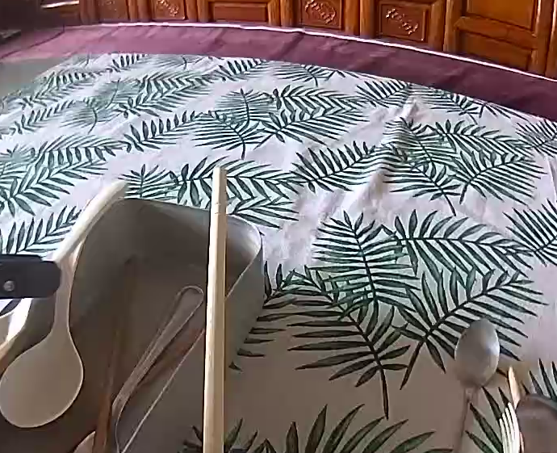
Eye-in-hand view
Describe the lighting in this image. Bright and fairly even
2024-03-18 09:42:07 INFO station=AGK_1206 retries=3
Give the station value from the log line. AGK_1206
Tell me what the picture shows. A metal tin holding spoons and sticks sits on a white cloth printed with green palm leaves, with more cutlery to the right and carved wooden panels behind.
Is the tablecloth @ x=498, y=252 or is the surface at x=550, y=195 the farther one from the camera? the surface at x=550, y=195
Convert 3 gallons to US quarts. 3 US gallons equal 12 US quarts.
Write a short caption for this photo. Utensils on a leaf-print tablecloth
How far is the surface at x=232, y=427 from where the picture was taken? No need to be exact. 0.26 m
